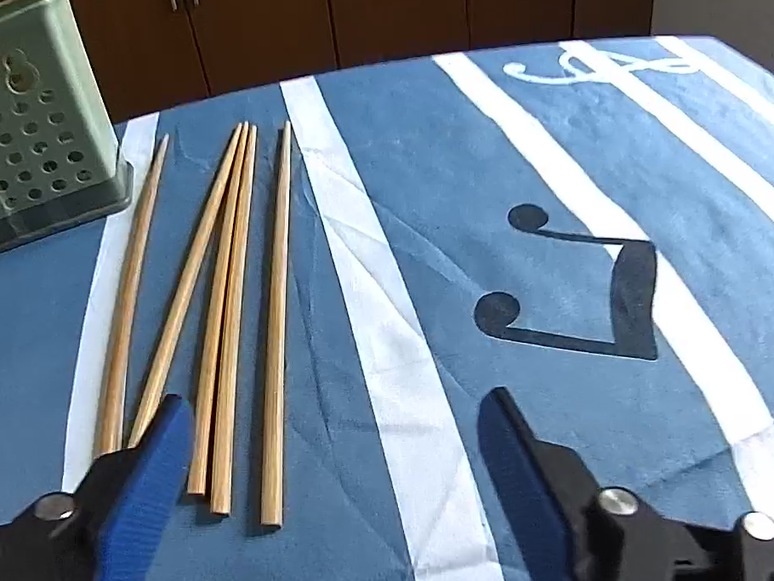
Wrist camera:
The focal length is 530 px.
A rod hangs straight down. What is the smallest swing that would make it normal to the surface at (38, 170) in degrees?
87°
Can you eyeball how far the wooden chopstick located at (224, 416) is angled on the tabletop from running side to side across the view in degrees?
83°
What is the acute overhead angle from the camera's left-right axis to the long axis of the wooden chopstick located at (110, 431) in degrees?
79°
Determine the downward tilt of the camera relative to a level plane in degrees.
47°
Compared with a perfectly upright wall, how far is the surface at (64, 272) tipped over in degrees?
90°
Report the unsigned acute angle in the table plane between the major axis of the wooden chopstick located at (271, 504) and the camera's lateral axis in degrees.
84°
